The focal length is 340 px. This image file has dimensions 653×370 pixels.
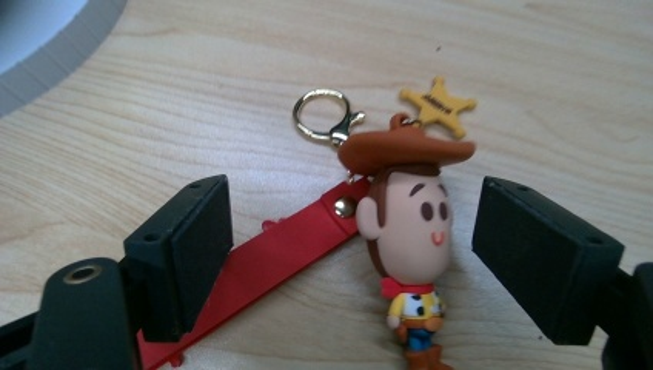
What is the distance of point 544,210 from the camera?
7.2 centimetres

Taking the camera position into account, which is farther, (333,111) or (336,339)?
(333,111)

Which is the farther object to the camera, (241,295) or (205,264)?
(241,295)

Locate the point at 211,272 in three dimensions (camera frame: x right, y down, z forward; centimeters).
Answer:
(-2.7, 2.1, 7.9)

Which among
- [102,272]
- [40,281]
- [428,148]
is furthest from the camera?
[40,281]

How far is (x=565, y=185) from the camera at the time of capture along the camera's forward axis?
120 mm

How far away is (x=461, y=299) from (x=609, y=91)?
10.9 cm

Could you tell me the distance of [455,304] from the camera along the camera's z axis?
105 mm

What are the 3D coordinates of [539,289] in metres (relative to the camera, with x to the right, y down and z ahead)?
(0.045, 0.022, 0.070)

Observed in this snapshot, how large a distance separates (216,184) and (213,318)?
0.039 m

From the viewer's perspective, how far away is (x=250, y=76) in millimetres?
143

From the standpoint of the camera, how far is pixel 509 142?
0.128 meters

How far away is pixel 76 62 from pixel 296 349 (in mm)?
151

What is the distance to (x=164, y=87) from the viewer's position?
0.465ft

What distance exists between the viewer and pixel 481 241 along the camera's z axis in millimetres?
91

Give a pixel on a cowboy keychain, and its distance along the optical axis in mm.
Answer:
(408, 232), 90 mm

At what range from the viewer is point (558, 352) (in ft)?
0.324

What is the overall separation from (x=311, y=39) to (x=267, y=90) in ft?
0.110
